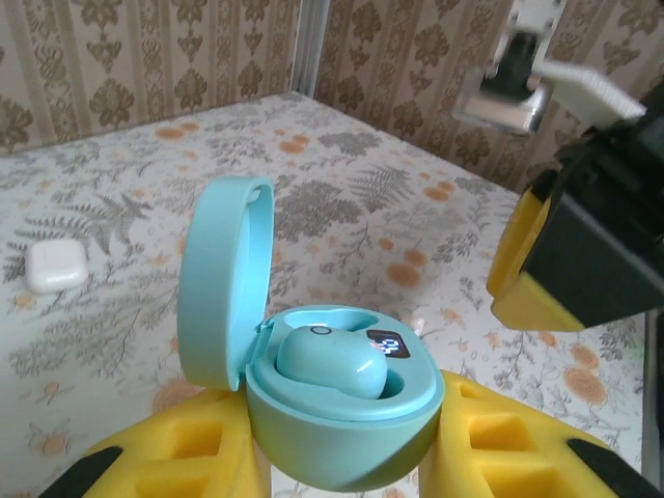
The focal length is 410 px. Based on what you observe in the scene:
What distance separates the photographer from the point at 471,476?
0.180ft

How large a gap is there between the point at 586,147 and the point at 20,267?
1.413 ft

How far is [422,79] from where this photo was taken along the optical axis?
756 mm

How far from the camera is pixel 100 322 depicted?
1.073ft

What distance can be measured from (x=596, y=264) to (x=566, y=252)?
0.011 metres

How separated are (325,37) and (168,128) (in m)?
0.413

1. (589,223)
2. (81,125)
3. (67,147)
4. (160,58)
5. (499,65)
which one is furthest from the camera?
(160,58)

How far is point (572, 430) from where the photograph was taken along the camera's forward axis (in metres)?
0.064

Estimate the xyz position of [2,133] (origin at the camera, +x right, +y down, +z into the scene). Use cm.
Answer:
(-41.1, -14.3, 49.4)

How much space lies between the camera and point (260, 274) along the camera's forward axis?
0.361 feet

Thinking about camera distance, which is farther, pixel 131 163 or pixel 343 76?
pixel 343 76

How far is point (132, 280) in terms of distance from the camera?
36.8 cm

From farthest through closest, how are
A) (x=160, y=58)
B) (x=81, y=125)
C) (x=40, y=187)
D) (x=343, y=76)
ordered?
(x=343, y=76), (x=160, y=58), (x=81, y=125), (x=40, y=187)

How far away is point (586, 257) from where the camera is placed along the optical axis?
0.526 ft

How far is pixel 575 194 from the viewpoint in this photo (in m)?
0.161

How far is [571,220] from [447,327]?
26.2cm

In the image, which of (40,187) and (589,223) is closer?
(589,223)

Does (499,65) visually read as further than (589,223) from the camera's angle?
Yes

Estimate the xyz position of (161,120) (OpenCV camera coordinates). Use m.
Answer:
(-0.290, -0.214, 0.668)

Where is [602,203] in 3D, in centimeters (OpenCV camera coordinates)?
(10.6, -1.8, 15.9)

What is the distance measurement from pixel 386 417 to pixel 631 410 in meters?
0.422

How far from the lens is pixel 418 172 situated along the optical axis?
26.30 inches

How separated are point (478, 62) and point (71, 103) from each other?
2.078 ft
